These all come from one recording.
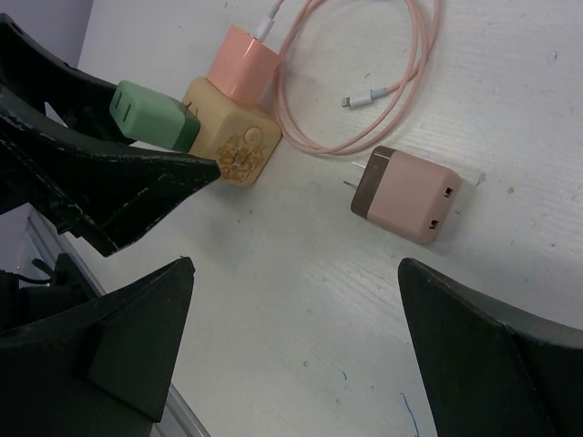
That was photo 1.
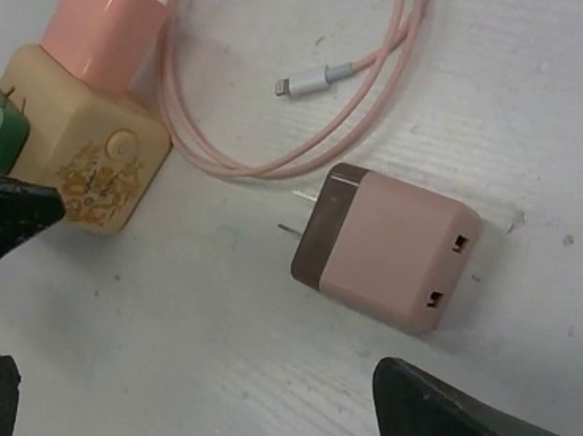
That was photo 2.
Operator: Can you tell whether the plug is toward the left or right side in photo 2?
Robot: right
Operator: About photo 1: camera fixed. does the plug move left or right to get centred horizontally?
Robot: left
